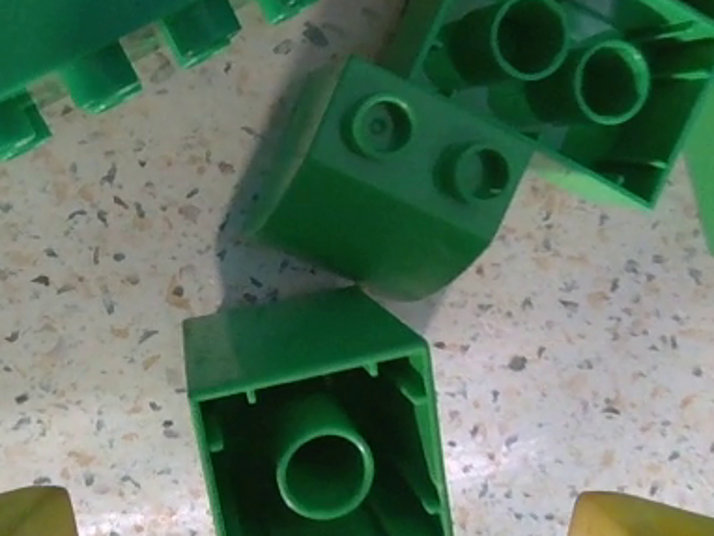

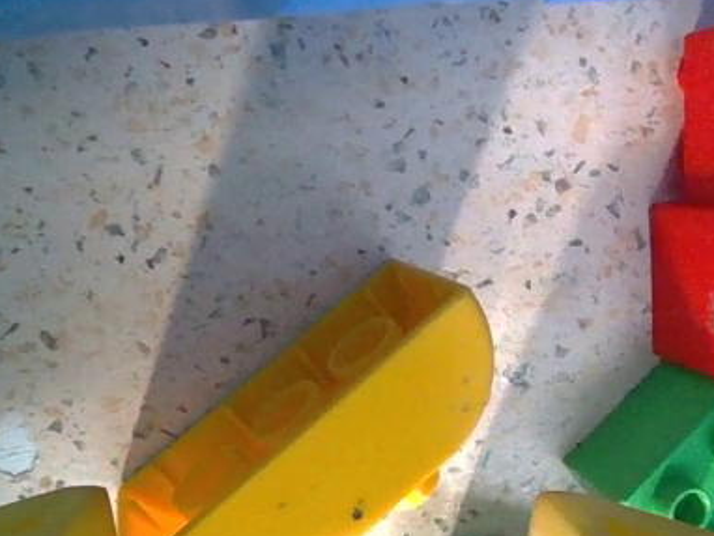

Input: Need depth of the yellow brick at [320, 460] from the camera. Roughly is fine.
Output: It's about 4 inches away.
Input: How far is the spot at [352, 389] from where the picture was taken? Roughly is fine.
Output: It's roughly 4 inches from the lens.
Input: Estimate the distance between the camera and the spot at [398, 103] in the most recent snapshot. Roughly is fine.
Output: Depth: 5 inches.
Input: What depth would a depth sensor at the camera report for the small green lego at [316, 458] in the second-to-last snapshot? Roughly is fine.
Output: The camera is 4 inches from the small green lego at [316, 458] in the second-to-last snapshot.
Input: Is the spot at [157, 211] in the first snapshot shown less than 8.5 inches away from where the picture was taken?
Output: yes
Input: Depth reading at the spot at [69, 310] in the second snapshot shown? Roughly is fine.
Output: Maybe 5 inches.
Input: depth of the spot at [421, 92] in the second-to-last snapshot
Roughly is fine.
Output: The spot at [421, 92] in the second-to-last snapshot sits about 4 inches away.
